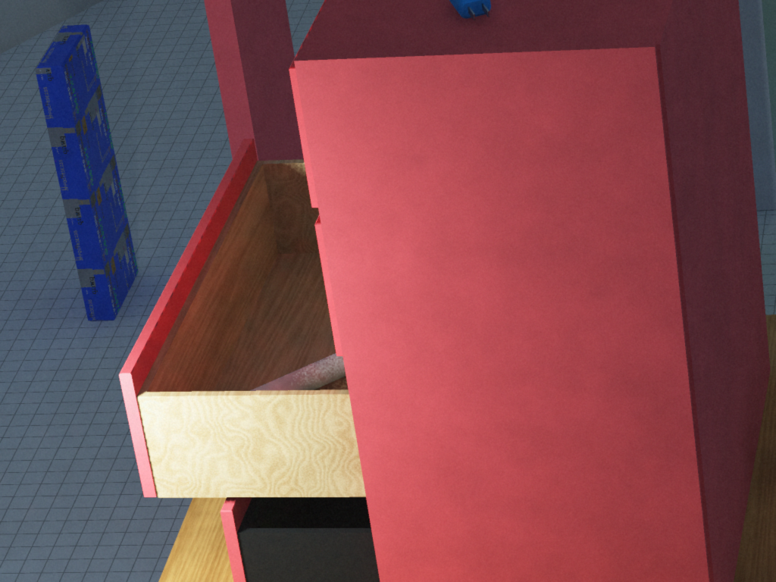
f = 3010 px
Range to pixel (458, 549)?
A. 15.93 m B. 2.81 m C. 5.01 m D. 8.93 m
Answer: B
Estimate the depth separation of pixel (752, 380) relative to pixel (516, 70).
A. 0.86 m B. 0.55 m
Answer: B
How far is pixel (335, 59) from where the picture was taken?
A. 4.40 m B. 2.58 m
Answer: B
